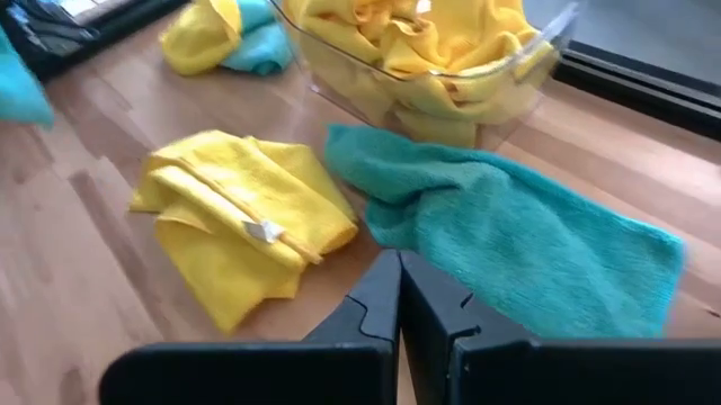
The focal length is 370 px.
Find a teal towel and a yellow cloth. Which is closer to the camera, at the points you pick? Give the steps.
Teal towel: at (575, 268), depth ≈ 23.1 cm
Yellow cloth: at (223, 180), depth ≈ 30.8 cm
Depths: 23.1 < 30.8
Answer: teal towel
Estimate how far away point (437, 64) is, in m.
0.272
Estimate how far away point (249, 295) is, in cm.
25.7
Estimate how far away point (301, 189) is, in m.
0.294
